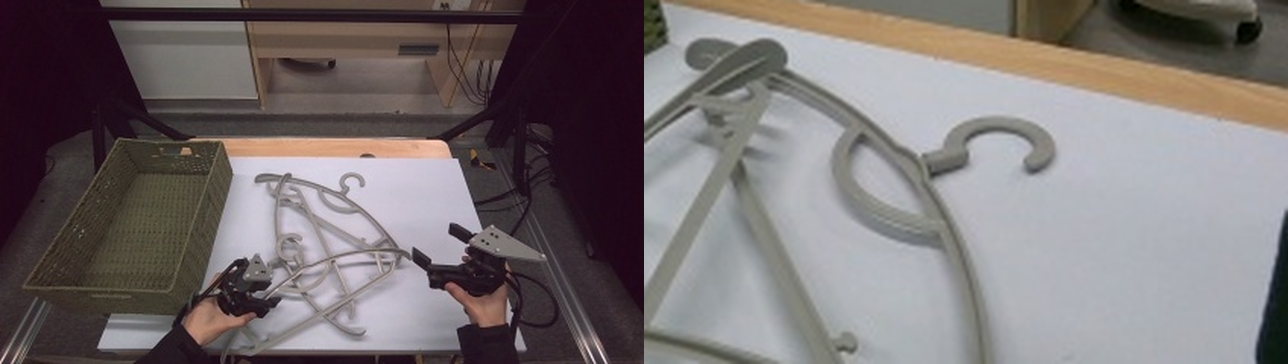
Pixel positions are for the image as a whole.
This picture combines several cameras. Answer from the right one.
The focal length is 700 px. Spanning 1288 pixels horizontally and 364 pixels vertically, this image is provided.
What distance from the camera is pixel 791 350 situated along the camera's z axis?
0.988ft

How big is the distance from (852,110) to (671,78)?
0.169m

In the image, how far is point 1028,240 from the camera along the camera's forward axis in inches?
14.19

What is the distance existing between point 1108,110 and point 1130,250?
134 mm

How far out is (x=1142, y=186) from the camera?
398mm

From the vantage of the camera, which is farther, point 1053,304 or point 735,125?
point 735,125

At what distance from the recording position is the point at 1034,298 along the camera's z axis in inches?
12.96

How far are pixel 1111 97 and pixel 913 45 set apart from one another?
0.169 meters

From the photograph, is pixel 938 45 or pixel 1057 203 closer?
pixel 1057 203

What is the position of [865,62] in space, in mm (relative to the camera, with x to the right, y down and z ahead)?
(-77, -91, 524)

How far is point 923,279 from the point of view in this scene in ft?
1.109

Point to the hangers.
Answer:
[731, 59]

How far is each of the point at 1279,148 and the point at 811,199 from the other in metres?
0.271

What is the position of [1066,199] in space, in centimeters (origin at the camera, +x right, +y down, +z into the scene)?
(5.3, 1.0, 38.9)

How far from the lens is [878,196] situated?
391 millimetres

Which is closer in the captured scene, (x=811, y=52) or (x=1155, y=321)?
(x=1155, y=321)

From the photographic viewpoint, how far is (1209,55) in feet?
5.929

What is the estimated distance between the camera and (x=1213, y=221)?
14.70 inches
